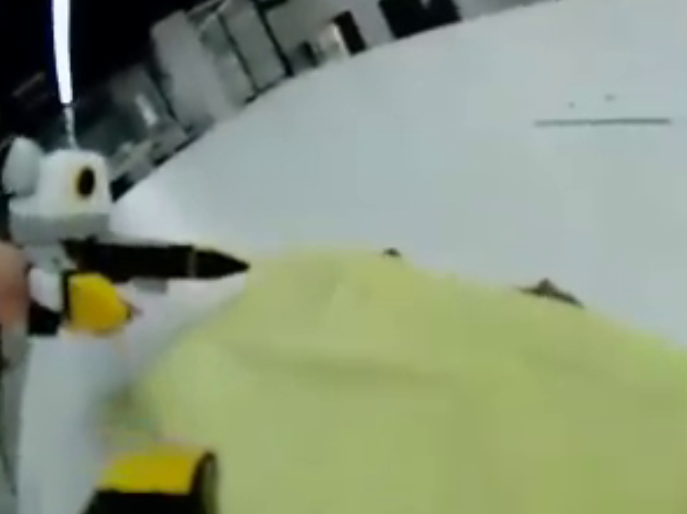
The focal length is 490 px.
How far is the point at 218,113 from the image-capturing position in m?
5.66

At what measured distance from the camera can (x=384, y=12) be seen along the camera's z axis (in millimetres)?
2546

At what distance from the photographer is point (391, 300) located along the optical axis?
0.28 meters

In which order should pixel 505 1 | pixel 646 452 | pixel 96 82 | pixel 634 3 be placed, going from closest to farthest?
pixel 646 452, pixel 634 3, pixel 505 1, pixel 96 82

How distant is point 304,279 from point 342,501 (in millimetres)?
192

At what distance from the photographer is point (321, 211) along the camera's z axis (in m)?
0.47

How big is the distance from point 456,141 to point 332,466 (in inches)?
13.05

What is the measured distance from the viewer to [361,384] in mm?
237

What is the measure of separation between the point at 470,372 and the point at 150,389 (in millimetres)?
266

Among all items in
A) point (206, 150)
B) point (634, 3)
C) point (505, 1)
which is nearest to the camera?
point (634, 3)

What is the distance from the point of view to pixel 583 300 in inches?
8.17

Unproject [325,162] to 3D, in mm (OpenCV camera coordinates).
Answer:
(-24, -115, 600)

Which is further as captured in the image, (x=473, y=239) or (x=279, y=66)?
(x=279, y=66)

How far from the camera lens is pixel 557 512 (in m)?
0.13

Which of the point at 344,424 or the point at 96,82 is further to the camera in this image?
the point at 96,82

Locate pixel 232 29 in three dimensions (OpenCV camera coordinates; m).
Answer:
(-1.497, -2.710, 5.488)

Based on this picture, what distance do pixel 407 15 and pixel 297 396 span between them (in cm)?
260.9

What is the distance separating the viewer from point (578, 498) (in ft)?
0.43

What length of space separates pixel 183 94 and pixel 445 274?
19.405 feet

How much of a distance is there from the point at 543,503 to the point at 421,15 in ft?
8.70

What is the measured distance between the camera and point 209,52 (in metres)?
5.50

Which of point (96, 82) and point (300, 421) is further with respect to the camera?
point (96, 82)

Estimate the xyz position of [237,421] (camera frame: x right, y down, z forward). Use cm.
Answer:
(-6.4, 9.2, 26.6)
